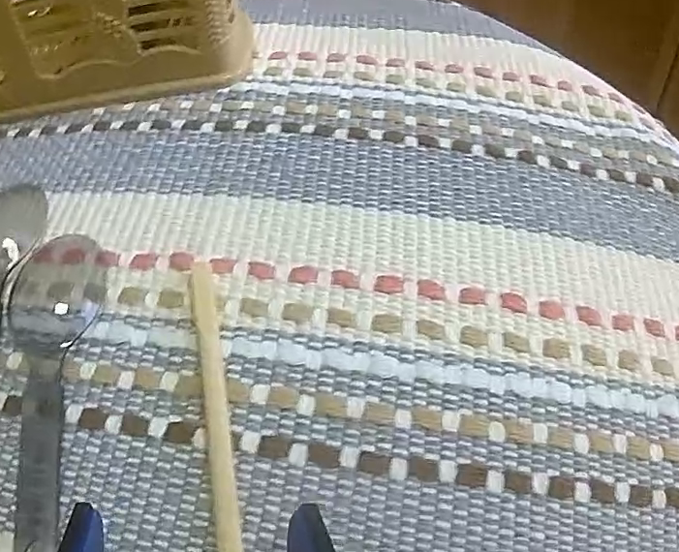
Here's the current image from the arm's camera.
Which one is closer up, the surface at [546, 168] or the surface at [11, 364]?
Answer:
surface at [11, 364]
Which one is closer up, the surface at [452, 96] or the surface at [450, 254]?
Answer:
surface at [450, 254]
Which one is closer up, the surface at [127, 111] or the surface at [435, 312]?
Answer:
surface at [435, 312]
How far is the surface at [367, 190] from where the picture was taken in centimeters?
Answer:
20.9
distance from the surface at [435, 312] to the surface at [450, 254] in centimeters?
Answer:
2.4
